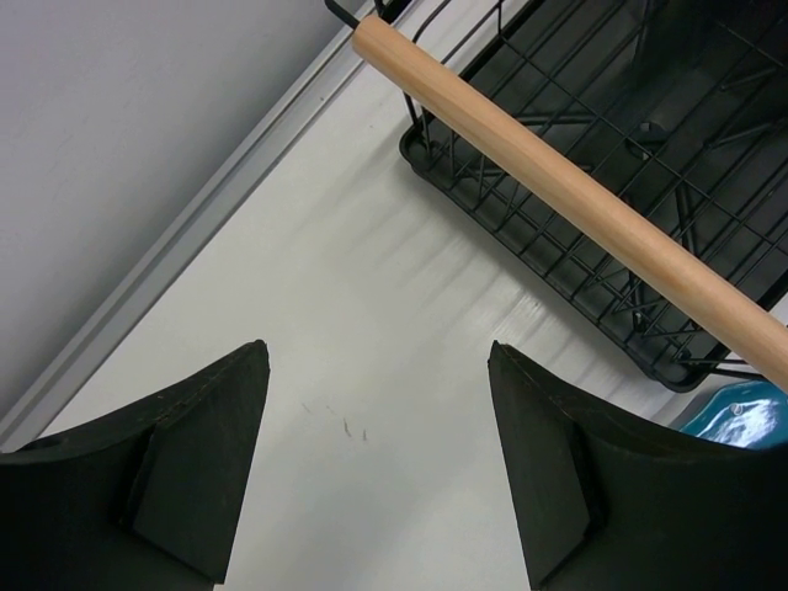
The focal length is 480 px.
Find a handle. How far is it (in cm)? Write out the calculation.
Pixel: (696, 289)
Endpoints: (565, 217), (594, 180)
Span in pixels = √((594 - 565)² + (217 - 180)²) = 47 px
Actual span ≈ 1.8 cm
Depth = focal length × actual span / span in pixels = 480 × 1.8 / 47 = 18.4 cm
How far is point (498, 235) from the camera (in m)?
0.399
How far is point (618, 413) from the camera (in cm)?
9.0
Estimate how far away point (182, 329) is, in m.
0.451
